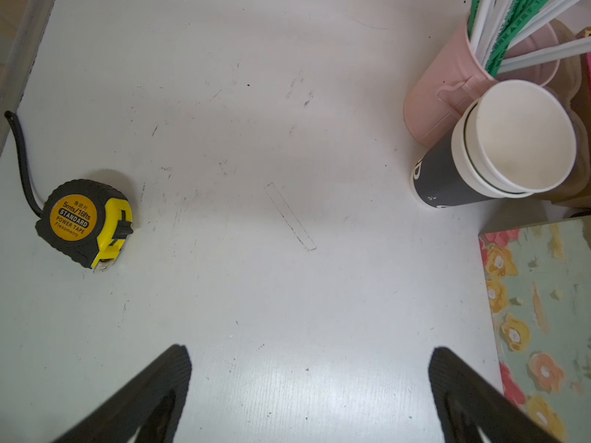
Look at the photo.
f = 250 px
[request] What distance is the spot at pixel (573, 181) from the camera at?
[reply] The spot at pixel (573, 181) is at a depth of 25.9 centimetres.
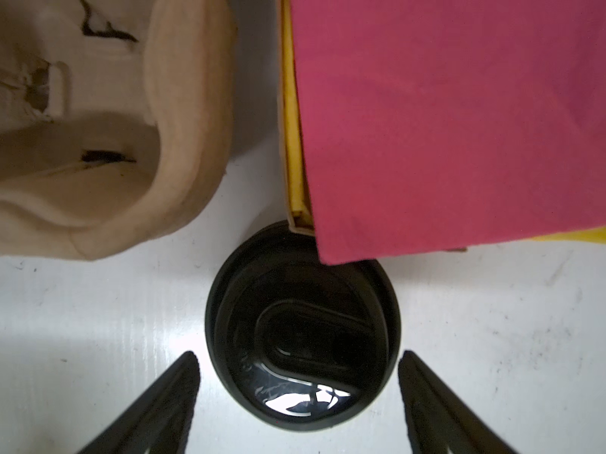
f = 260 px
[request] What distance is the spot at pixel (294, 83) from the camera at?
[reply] The spot at pixel (294, 83) is at a depth of 7.9 centimetres.
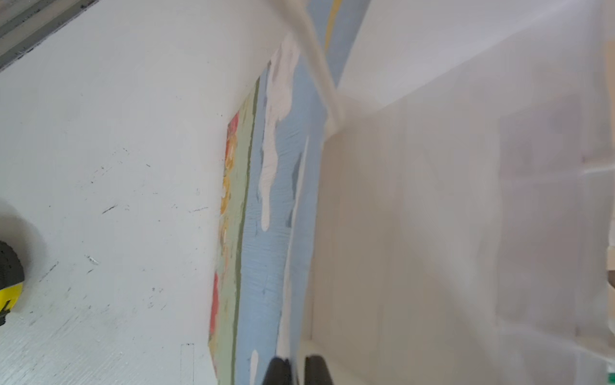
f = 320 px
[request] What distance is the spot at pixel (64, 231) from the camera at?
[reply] The spot at pixel (64, 231) is at a depth of 28.8 centimetres.
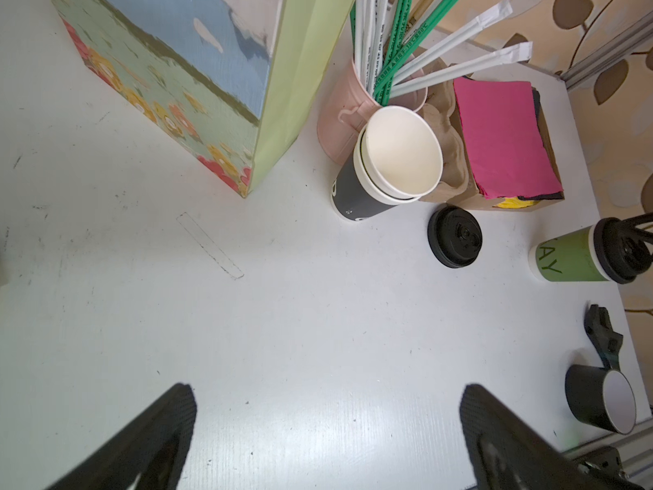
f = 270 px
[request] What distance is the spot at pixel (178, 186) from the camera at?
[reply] The spot at pixel (178, 186) is at a depth of 30.4 centimetres.
